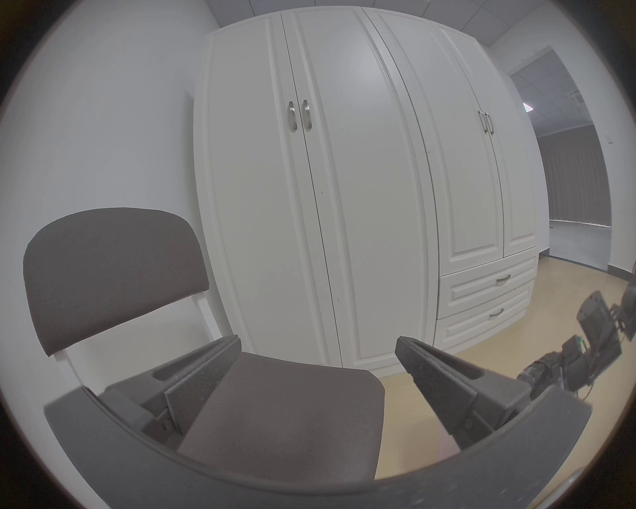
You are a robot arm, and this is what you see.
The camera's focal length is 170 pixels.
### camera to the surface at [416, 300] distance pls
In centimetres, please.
56.3 centimeters.

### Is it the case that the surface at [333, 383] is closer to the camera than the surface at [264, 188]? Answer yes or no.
Yes.

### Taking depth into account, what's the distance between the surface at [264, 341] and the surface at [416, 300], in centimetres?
58.4 centimeters.

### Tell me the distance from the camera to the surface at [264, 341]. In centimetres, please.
59.4 centimeters.

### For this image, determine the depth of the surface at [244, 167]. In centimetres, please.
48.3 centimeters.

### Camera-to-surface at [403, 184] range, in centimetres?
49.0 centimeters.

